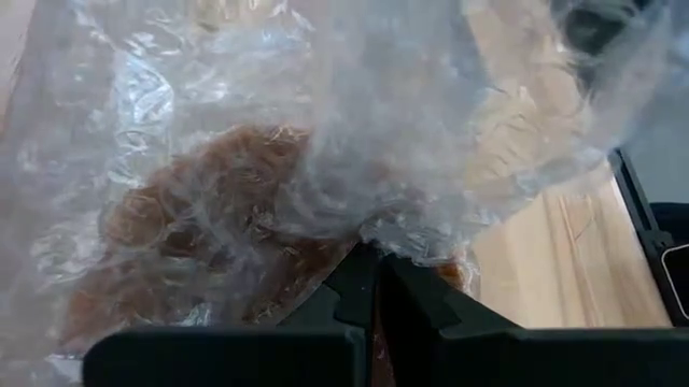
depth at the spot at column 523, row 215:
22.0 cm.
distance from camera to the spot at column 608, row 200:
23.7 cm.
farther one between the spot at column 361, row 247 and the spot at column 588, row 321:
The spot at column 588, row 321.
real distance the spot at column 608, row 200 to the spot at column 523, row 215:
7.1 cm.
